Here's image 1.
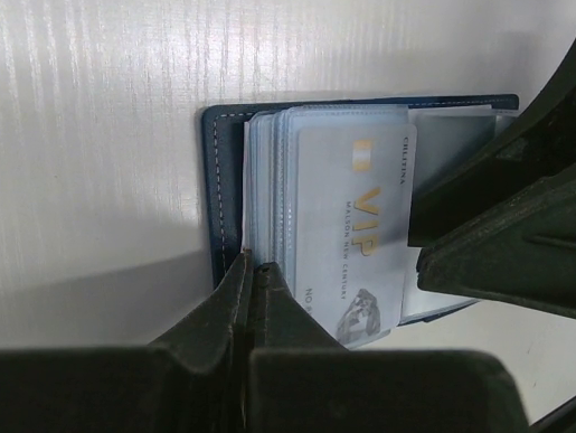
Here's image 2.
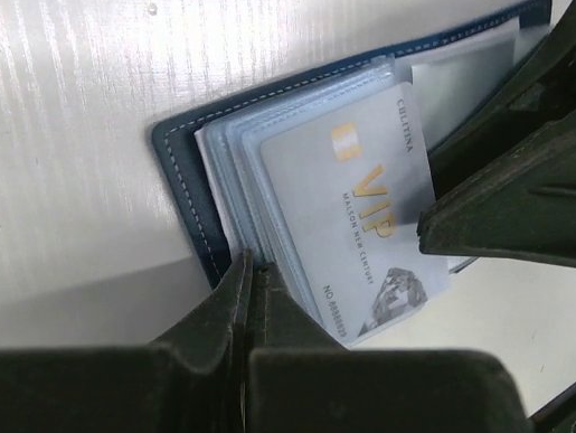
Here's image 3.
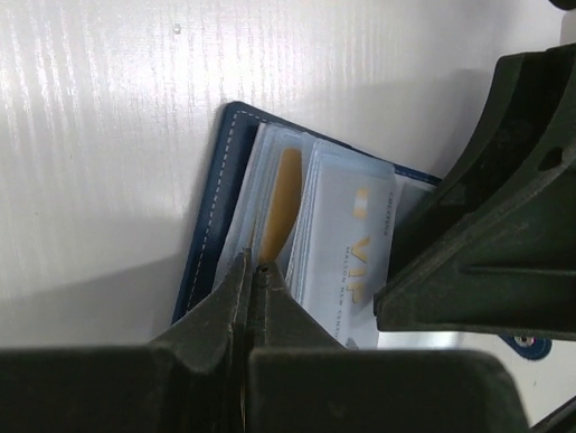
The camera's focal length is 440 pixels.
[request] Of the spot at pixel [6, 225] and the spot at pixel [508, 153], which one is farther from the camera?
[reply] spot at pixel [508, 153]
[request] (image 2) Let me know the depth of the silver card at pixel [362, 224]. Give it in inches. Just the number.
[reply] 6.0
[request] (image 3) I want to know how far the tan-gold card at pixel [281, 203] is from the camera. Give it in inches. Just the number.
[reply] 6.1
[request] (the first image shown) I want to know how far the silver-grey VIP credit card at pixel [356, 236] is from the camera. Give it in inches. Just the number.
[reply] 6.5
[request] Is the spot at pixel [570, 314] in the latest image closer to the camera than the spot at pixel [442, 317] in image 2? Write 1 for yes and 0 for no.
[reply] 1
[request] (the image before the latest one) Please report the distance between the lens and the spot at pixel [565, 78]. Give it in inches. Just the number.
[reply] 5.9
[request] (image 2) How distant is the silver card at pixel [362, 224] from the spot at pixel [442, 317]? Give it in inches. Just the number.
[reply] 4.2
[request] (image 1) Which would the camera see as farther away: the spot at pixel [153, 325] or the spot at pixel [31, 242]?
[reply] spot at pixel [153, 325]
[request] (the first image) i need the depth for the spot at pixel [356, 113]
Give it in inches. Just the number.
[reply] 6.0
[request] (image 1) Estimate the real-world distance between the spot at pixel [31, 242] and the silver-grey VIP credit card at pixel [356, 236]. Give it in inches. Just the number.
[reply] 4.2
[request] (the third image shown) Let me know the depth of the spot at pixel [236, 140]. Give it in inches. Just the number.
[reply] 6.1
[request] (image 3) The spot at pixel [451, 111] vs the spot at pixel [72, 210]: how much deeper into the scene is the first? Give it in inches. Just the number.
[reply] 3.4
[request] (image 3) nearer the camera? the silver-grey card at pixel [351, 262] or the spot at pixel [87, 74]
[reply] spot at pixel [87, 74]
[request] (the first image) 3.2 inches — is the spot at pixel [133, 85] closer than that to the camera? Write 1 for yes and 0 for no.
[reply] 0
